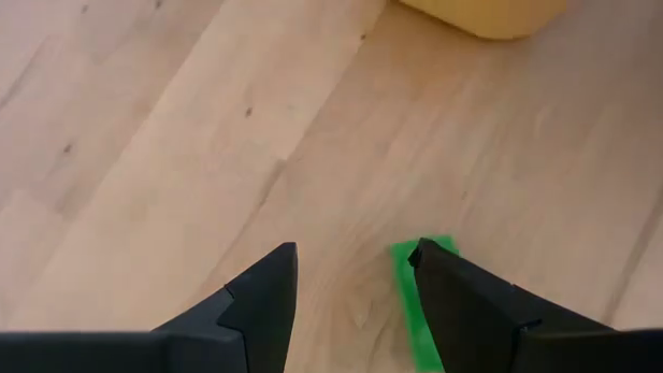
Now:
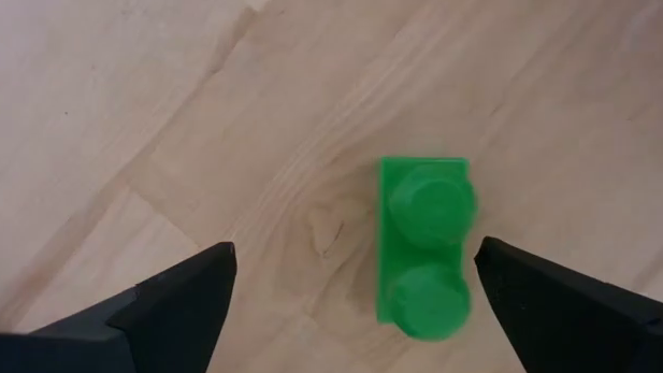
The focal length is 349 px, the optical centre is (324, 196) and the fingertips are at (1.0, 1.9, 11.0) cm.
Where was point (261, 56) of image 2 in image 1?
[293, 189]
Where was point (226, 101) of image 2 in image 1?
[272, 223]
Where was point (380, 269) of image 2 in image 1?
[410, 328]
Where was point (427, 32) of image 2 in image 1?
[404, 152]
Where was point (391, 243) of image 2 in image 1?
[413, 304]
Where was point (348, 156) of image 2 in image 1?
[367, 247]
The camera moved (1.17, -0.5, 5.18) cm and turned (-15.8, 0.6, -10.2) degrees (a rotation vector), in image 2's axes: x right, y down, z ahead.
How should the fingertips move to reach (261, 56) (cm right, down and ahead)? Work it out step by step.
In image 1: (293, 189)
Lens distortion: small
Without the rotation = (293, 189) rotated by (15.8, -0.6, 10.2) degrees = (298, 84)
Disparity in x = 298 - 261 = 37 px
Pixels from centre = 298 - 324 = -26 px
Depth = (focal length · move right - pixels from centre · move ahead) / disparity = (349 · 1.17 - (-26) · 5.18) / 37 = (408.33 - (-134.68)) / 37 = 543.01 / 37 = 14.7 cm
Right of the camera = (x - centre x) · depth / focal length = (261 - 324) · 14.7 / 349 = -2.7 cm
Down from the camera = (y - centre y) · depth / focal length = (56 - 196) · 14.7 / 349 = -5.9 cm
Offset = (right, down, depth) - fingertips = (-2.7, -5.9, 14.7) - (1.0, 1.9, 11.0) = (-3.7, -7.8, 3.7) cm
Would closing now pinch that exact spot? no
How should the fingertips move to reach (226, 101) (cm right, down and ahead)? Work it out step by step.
In image 1: (272, 223)
Lens distortion: small
Without the rotation = (272, 223) rotated by (15.8, -0.6, 10.2) degrees = (272, 116)
Disparity in x = 272 - 226 = 46 px
Pixels from centre = 272 - 324 = -52 px
Depth = (focal length · move right - pixels from centre · move ahead) / disparity = (349 · 1.17 - (-52) · 5.18) / 46 = (408.33 - (-269.36)) / 46 = 677.69 / 46 = 14.7 cm
Right of the camera = (x - centre x) · depth / focal length = (226 - 324) · 14.7 / 349 = -4.1 cm
Down from the camera = (y - centre y) · depth / focal length = (101 - 196) · 14.7 / 349 = -4.0 cm
Offset = (right, down, depth) - fingertips = (-4.1, -4.0, 14.7) - (1.0, 1.9, 11.0) = (-5.1, -5.9, 3.7) cm
Would closing now pinch that exact spot? no
